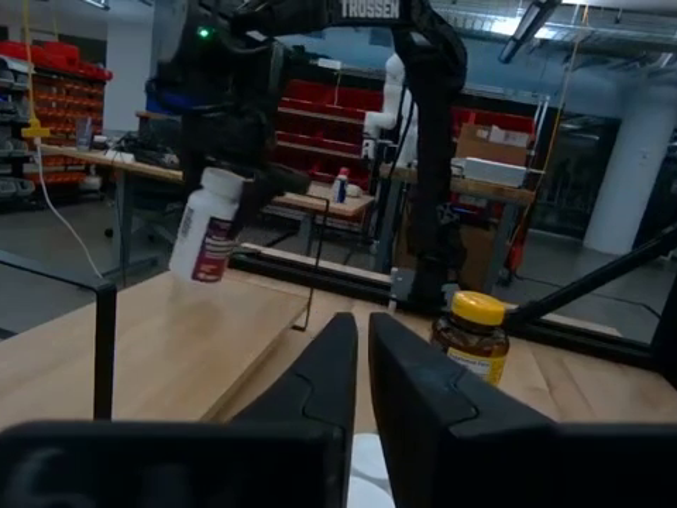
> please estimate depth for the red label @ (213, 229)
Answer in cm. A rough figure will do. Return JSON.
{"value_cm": 51}
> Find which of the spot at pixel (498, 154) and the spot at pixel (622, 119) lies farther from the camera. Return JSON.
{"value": "spot at pixel (622, 119)"}
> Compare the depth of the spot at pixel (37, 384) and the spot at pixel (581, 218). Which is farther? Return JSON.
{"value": "spot at pixel (581, 218)"}
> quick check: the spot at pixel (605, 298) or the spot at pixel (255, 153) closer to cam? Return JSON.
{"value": "spot at pixel (255, 153)"}
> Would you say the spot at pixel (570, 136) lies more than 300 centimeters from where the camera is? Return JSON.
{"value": true}
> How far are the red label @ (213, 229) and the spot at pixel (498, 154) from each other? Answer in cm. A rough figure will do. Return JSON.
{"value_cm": 256}
